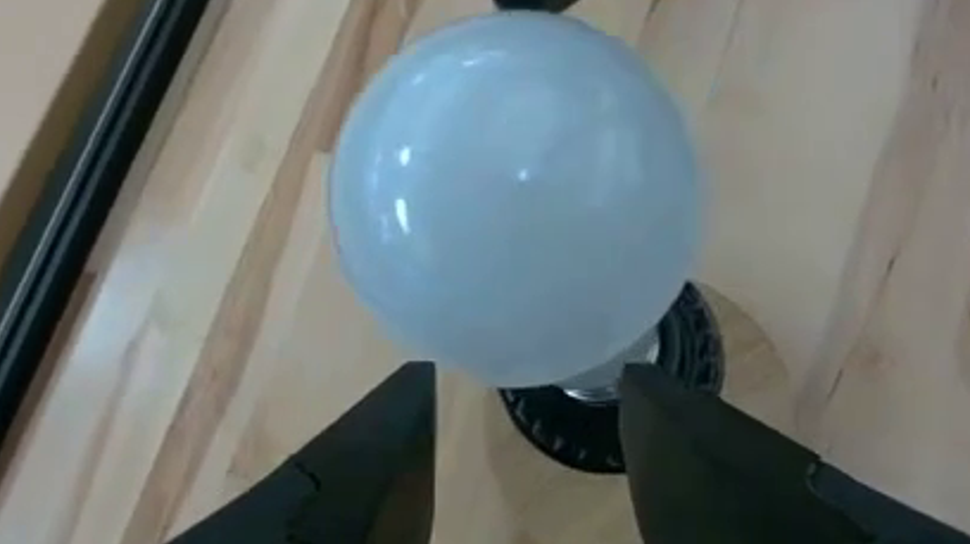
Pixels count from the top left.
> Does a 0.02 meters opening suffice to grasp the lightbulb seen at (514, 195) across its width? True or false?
False
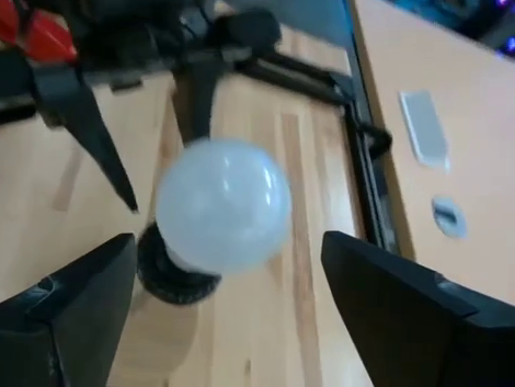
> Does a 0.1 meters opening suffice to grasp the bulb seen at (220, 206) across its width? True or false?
True
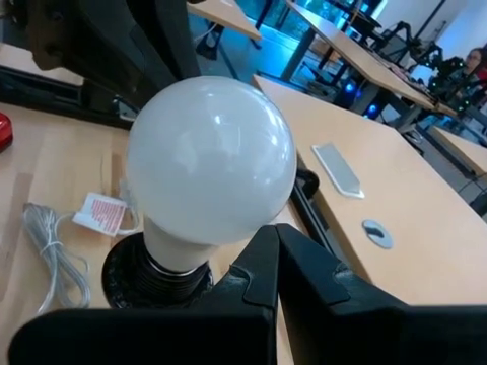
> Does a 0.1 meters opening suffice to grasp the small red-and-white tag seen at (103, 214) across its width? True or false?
True
